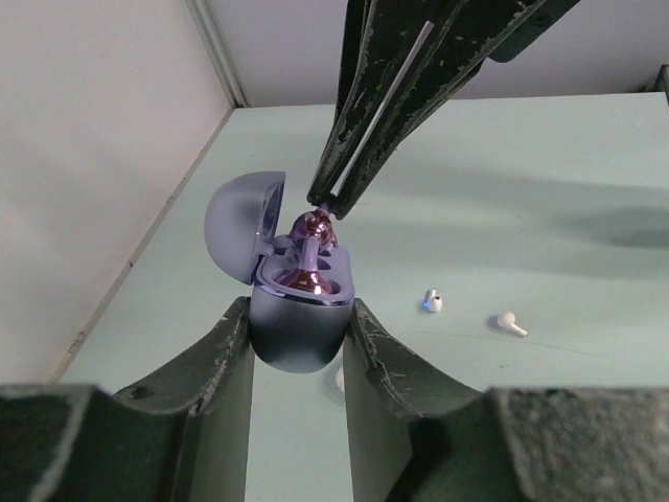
Seen from the camera, the point at [554, 174] lies further off than the purple charging case seen at [301, 332] by about 48.6 centimetres.
From the lens, the point at [467, 101] is about 73.7 centimetres away.
In camera coordinates, the point at [412, 98] has a depth of 12.2 centimetres.
From where the picture was taken, the point at [586, 135] is about 63.2 centimetres away.
The depth offset of the point at [534, 126] relative to the point at [29, 254] is 13.6 centimetres.
The camera sees the point at [175, 345] at a depth of 55.3 centimetres.
